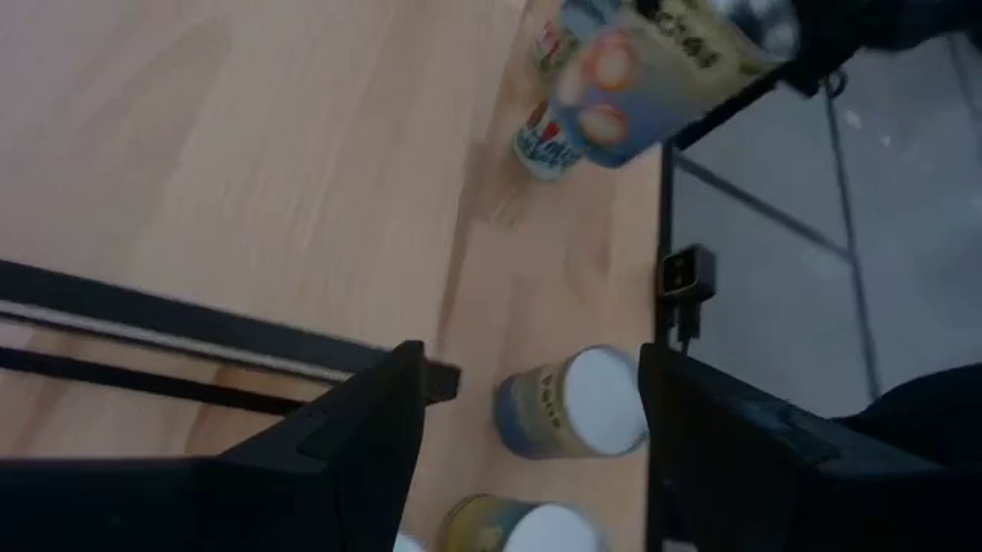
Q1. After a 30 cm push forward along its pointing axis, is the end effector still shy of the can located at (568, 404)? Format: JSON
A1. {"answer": false}

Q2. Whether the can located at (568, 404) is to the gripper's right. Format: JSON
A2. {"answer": true}

